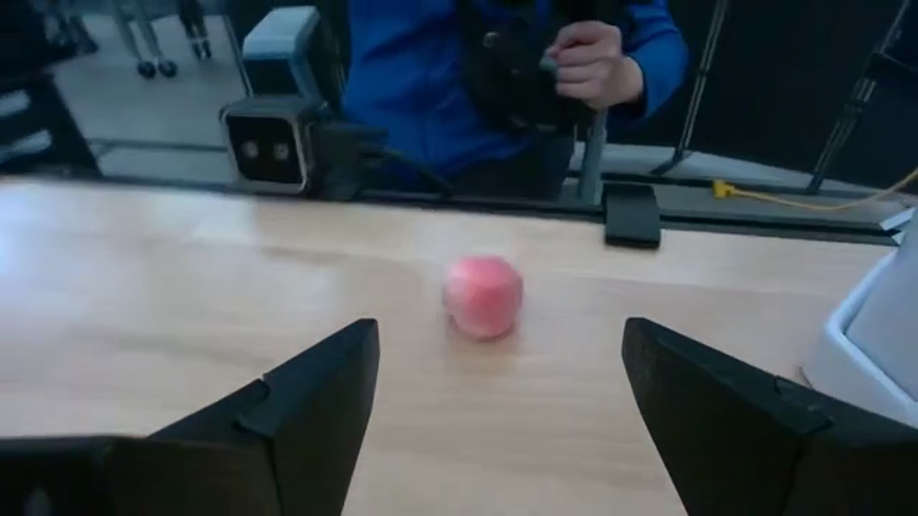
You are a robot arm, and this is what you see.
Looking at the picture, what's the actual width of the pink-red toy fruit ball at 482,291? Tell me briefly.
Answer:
I'd say 0.028 m.
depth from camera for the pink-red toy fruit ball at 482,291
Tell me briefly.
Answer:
Approximately 0.163 m.
